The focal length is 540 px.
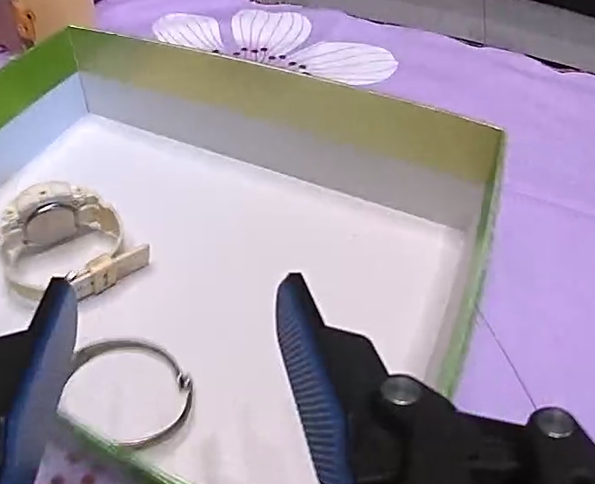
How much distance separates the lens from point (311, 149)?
30.1 cm

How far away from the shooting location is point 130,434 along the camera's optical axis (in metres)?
0.212

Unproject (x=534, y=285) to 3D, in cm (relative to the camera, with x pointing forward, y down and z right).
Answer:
(28.1, 2.8, 13.3)

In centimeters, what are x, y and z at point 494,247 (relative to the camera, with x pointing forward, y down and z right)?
(30.0, 0.7, 11.5)

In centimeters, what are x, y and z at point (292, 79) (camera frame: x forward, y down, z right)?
(27.4, -8.4, -0.1)

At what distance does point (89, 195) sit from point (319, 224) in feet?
0.412

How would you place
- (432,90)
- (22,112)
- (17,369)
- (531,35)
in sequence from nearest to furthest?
(17,369), (22,112), (432,90), (531,35)

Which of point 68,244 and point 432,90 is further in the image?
point 432,90

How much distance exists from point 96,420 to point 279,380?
0.081m

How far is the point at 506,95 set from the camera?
0.406 metres

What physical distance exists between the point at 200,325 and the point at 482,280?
132 mm

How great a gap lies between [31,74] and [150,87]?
3.01 inches

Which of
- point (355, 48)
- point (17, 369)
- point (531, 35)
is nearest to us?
point (17, 369)

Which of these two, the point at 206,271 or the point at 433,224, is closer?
the point at 206,271

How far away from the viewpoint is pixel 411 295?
27.2 centimetres

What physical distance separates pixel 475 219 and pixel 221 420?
16.5cm

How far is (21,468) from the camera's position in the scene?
0.231ft

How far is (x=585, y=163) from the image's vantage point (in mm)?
353

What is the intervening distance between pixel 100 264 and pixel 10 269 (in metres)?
0.047

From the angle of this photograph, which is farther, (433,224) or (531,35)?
(531,35)

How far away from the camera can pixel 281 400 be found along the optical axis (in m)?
0.230

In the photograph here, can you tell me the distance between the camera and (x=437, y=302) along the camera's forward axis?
0.269 meters

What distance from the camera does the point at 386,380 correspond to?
0.288 ft
